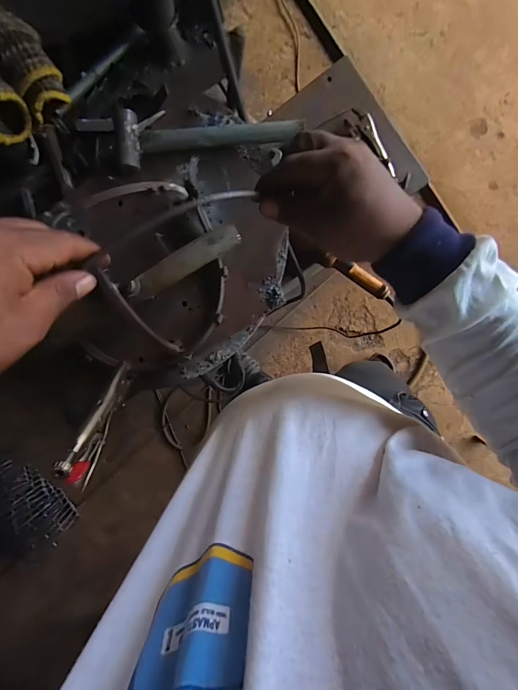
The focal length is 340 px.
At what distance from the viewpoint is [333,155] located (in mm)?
243

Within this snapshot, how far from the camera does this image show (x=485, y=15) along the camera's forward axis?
130.0 centimetres

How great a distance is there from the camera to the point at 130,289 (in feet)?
1.328

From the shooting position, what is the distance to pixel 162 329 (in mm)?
465

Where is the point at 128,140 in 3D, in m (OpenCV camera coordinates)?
(-0.168, -0.265, 0.437)

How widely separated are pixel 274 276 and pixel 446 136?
1.227 meters

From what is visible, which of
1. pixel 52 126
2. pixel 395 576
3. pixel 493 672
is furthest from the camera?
pixel 52 126

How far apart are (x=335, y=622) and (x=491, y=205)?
4.924 feet

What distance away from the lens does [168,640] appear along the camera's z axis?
17.1cm

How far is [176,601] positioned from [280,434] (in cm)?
12.7

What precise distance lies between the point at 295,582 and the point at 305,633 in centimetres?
2.2

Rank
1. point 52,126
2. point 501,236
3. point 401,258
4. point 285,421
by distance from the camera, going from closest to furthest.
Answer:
point 401,258 < point 285,421 < point 52,126 < point 501,236

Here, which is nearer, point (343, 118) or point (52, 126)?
point (52, 126)

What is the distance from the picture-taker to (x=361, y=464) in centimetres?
25.3

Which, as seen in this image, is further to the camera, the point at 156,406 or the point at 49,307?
the point at 156,406

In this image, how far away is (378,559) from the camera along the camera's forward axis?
177 mm

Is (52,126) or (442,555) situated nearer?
(442,555)

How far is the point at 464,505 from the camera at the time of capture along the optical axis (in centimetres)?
20.1

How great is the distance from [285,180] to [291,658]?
11.44 inches

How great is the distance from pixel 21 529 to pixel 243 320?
1.297 meters

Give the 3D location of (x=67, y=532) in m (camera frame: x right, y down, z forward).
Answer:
(-0.734, 0.720, 1.299)

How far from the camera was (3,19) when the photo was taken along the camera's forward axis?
38.5 cm

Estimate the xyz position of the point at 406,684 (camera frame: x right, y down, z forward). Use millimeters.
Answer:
(58, 133, 132)
